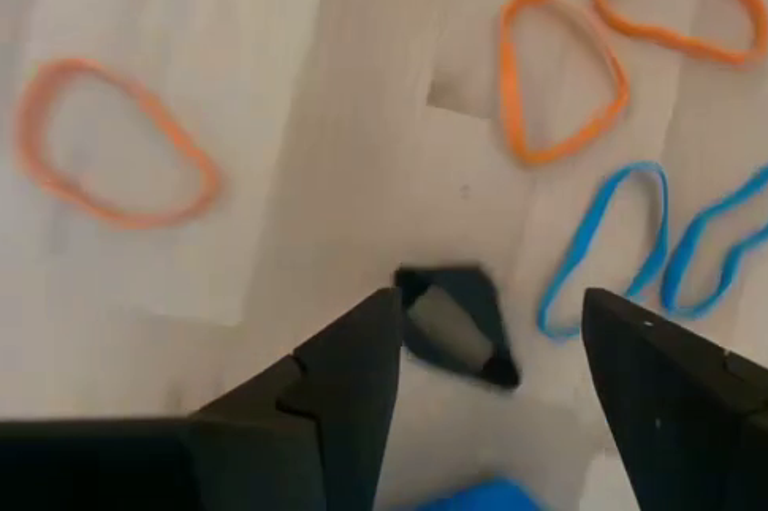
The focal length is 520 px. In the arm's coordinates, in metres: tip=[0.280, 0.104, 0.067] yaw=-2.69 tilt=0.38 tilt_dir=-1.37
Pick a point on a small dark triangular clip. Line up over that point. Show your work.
Small dark triangular clip: at (453, 326)
Spot straight below the gripper: (457, 275)
Offset right in the image ≈ -0.002 m
Offset up in the image ≈ -0.019 m
Image right, in the arm's axes = (cos(yaw), sin(yaw)) = (cos(-2.69), sin(-2.69)) = (-0.900, -0.436)
Image up, in the arm's axes = (-sin(yaw), cos(yaw)) = (0.436, -0.900)
Move = offset right × image right + offset up × image up = -0.002 × (-0.900, -0.436) + (-0.019) × (0.436, -0.900) = (-0.006, 0.018) m
Target = tip + move = (0.280, 0.104) + (-0.006, 0.018) = (0.274, 0.122) m
Length of the move = √((-0.006)² + 0.018²) = 0.019 m
Lined up before moving (within 0.02 m)? 0.019 < 0.02, so yes
